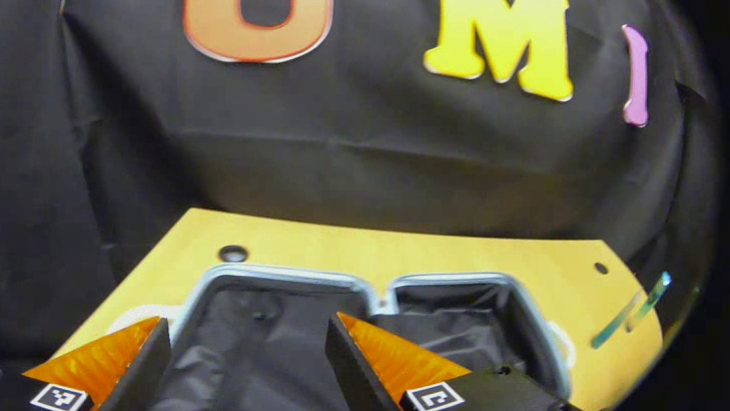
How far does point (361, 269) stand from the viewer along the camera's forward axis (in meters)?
0.50

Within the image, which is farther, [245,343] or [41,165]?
[41,165]

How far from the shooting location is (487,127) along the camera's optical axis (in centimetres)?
53.8

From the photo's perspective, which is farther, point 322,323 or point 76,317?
point 76,317

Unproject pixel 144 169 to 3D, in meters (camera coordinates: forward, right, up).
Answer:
(0.521, -0.431, 0.079)

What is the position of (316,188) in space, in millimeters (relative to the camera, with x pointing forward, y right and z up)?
(569, -86, 33)

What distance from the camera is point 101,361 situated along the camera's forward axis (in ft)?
0.23

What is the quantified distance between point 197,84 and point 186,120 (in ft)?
0.26

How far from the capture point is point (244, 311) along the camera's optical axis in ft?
1.02

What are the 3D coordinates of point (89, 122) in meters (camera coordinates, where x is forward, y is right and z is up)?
(0.445, -0.538, 0.192)

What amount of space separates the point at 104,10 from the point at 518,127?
82.8cm

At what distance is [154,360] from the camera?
0.09 metres

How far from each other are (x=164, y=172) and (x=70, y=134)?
0.815 feet

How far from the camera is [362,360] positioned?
10.6 centimetres

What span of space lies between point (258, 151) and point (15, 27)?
587mm

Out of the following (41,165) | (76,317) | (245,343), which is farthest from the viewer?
(76,317)

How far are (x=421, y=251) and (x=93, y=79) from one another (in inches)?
29.05

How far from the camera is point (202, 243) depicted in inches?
18.48

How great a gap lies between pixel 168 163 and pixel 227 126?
15.4 centimetres

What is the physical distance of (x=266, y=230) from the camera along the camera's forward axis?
0.55m

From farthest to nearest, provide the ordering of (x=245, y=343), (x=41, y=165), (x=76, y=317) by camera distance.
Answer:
(x=76, y=317) > (x=41, y=165) > (x=245, y=343)

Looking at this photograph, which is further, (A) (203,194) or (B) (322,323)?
(A) (203,194)

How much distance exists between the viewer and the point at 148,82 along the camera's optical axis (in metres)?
0.44
